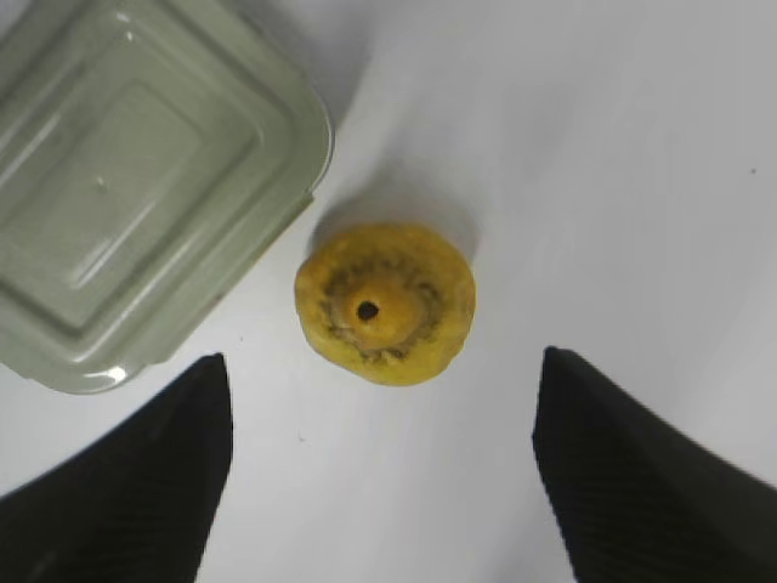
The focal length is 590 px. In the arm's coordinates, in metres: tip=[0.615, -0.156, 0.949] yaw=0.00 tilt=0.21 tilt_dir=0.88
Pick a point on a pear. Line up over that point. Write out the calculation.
Pear: at (385, 304)
Going straight down, the gripper lands at: (346, 275)
Gap right in the picture ≈ 0.011 m
Gap up in the picture ≈ -0.004 m
Picture right, in the arm's axes = (cos(yaw), sin(yaw)) = (cos(0.00), sin(0.00)) = (1.000, 0.000)
Picture up, in the arm's axes = (-sin(yaw), cos(yaw)) = (0.000, 1.000)
Move = gap right * picture right + gap up * picture up = 0.011 * (1.000, 0.000) + (-0.004) * (0.000, 1.000) = (0.011, -0.004) m
New position = tip + move = (0.615, -0.156) + (0.011, -0.004) = (0.626, -0.160) m
Distance to move = sqrt(0.011^2 + (-0.004)^2) = 0.012 m
Already lined up (within 0.02 m)? 0.012 < 0.02, so yes
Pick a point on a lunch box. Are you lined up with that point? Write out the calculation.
Lunch box: at (135, 184)
Going straight down, the gripper lands at: (346, 275)
Gap right in the picture ≈ -0.068 m
Gap up in the picture ≈ 0.031 m
Picture right, in the arm's axes = (cos(yaw), sin(yaw)) = (cos(0.00), sin(0.00)) = (1.000, 0.000)
Picture up, in the arm's axes = (-sin(yaw), cos(yaw)) = (0.000, 1.000)
Move = gap right * picture right + gap up * picture up = -0.068 * (1.000, 0.000) + 0.031 * (0.000, 1.000) = (-0.068, 0.031) m
New position = tip + move = (0.615, -0.156) + (-0.068, 0.031) = (0.547, -0.125) m
Distance to move = sqrt((-0.068)^2 + 0.031^2) = 0.075 m
Lined up (within 0.02 m)? 0.075 >= 0.02, so no
